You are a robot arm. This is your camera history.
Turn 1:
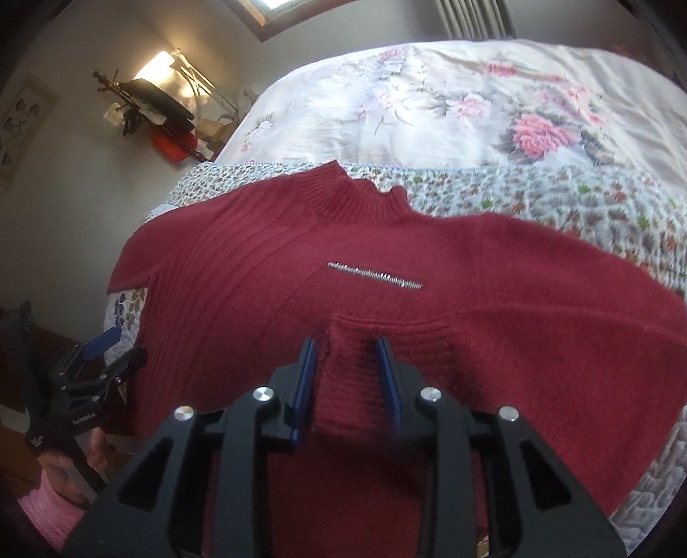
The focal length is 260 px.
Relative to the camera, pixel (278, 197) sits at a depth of 0.33 m.
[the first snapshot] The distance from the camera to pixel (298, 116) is 0.78 m.
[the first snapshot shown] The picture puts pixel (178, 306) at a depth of 0.25 m.
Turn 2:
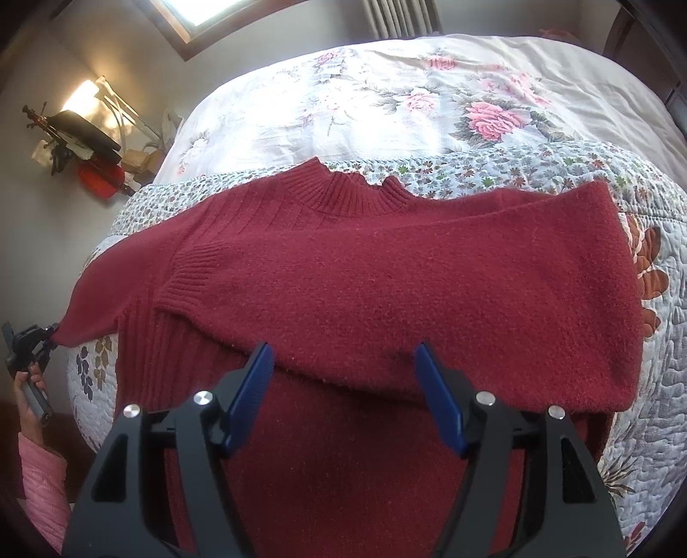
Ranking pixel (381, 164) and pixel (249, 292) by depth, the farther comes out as pixel (381, 164).
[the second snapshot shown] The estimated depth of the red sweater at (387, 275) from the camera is 0.16 m.
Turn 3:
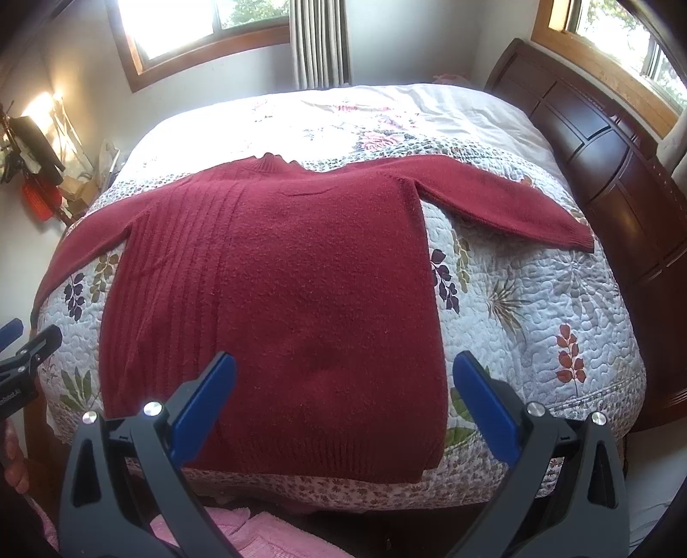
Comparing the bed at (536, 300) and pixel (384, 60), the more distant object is pixel (384, 60).
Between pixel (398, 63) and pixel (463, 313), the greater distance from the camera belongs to pixel (398, 63).
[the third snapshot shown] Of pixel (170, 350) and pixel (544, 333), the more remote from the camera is pixel (544, 333).
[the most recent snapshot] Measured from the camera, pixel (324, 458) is 0.22 m away.
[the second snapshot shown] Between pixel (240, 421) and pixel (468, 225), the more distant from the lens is pixel (468, 225).
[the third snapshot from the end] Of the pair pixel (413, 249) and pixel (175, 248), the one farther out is pixel (175, 248).
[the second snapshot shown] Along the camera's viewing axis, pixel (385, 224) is 0.22 m out.
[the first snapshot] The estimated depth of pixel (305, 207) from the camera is 0.31 m.
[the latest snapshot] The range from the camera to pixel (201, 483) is 0.29 m.
